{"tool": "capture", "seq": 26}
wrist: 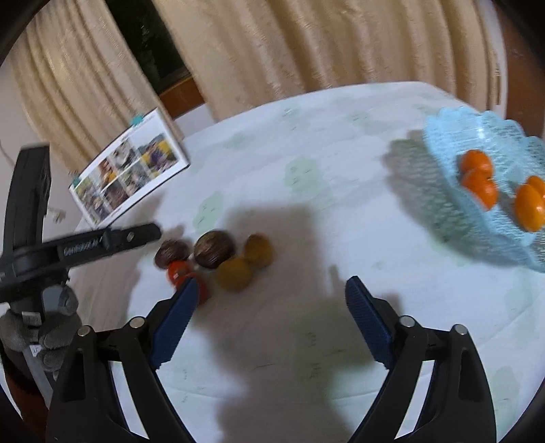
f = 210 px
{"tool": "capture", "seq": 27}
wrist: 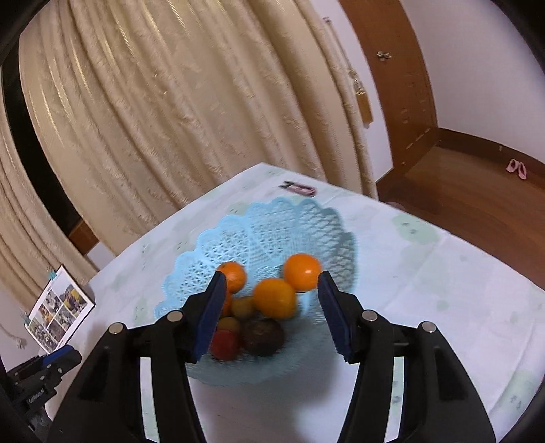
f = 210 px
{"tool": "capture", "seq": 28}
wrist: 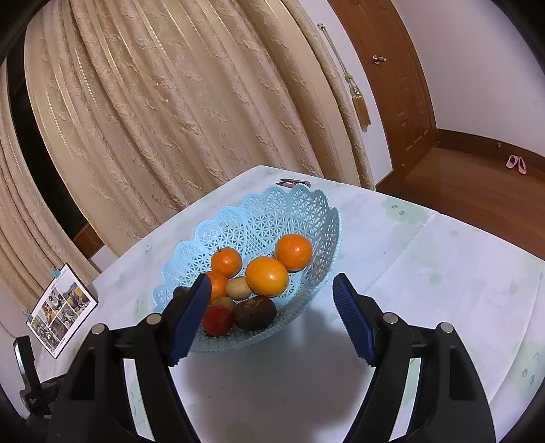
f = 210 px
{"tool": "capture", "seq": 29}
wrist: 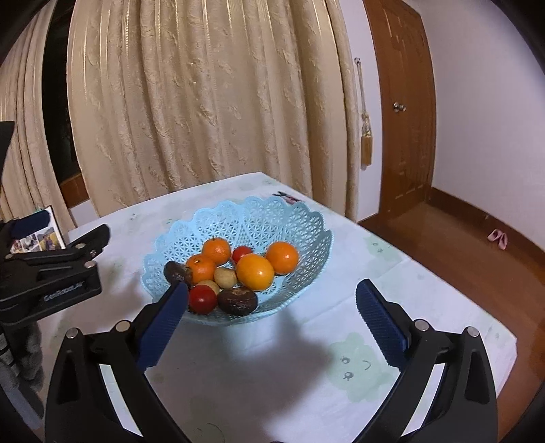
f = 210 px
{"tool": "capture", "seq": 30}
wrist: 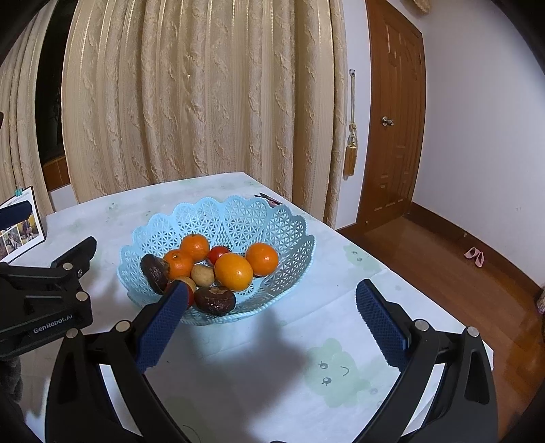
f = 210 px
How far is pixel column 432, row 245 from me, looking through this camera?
Roughly 154.8 centimeters from the viewpoint.
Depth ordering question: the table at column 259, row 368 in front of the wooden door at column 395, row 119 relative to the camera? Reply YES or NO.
YES
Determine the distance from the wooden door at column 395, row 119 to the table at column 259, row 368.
Just about 180.9 centimeters.
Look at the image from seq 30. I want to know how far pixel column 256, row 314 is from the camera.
Estimated at 19.2 centimeters.
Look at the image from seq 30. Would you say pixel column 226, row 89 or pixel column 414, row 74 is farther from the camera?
Pixel column 414, row 74 lies farther out.
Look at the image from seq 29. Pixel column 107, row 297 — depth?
About 22.9 centimeters.
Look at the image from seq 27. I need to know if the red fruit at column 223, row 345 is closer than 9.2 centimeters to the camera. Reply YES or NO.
NO
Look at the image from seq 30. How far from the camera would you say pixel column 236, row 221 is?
Its depth is about 30.5 centimeters.
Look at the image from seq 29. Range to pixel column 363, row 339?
That's 15.2 centimeters.
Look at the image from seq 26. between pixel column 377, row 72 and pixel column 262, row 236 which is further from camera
Pixel column 377, row 72, it's more distant.
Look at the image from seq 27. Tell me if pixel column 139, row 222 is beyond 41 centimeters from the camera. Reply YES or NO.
YES
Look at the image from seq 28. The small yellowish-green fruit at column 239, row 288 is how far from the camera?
The depth is 20.1 centimeters.
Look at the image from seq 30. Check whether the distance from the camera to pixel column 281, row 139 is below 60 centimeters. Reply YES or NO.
NO
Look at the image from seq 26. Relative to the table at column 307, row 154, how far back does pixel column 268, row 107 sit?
I'd say 13.1 centimeters.
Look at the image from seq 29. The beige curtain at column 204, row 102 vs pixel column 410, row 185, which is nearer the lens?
The beige curtain at column 204, row 102 is the nearer one.
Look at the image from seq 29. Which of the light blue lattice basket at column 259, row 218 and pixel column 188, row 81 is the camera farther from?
Pixel column 188, row 81, it's more distant.
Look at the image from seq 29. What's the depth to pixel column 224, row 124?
It's roughly 75.4 centimeters from the lens.
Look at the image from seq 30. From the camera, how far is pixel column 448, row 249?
147.6 centimeters or so.
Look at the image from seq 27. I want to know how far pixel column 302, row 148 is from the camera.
Roughly 81.1 centimeters from the viewpoint.
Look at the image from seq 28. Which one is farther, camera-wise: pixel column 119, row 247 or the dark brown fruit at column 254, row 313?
The more distant is pixel column 119, row 247.
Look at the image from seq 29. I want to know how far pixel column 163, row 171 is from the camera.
Close to 73.2 centimeters.
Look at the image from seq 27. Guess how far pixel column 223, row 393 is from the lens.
14.4 centimeters.
